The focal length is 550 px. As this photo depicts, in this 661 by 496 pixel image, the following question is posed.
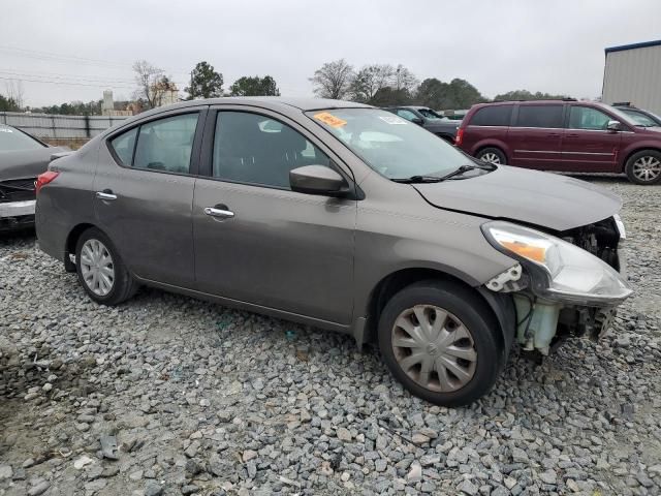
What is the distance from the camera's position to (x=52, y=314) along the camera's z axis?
4.45 meters

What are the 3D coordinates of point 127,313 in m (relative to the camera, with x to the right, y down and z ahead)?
(-1.64, 0.53, 4.42)

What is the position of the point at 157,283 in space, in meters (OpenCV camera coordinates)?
(-1.30, 0.27, 4.12)

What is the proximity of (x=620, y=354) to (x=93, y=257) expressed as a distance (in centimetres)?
399

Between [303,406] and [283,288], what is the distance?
0.73 m

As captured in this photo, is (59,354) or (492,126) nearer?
(59,354)

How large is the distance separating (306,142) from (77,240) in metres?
2.39

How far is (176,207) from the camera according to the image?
3.76m

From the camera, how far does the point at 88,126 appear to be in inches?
1112

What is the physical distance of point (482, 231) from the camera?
2750 mm

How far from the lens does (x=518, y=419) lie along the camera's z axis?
114 inches

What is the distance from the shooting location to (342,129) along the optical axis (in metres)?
3.45

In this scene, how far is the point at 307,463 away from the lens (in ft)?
8.53

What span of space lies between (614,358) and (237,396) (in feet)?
7.83

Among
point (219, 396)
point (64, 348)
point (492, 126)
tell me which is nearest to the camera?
point (219, 396)

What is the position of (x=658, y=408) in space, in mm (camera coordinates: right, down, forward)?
(1778, 871, 2961)

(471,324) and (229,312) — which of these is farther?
(229,312)

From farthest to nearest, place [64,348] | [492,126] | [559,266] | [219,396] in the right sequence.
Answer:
[492,126] → [64,348] → [219,396] → [559,266]

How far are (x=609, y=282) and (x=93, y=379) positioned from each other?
3.02m

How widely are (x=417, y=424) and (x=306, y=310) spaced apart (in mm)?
942

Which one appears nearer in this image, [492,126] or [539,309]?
[539,309]

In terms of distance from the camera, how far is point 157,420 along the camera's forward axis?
297 cm

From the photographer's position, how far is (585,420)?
2.87 metres
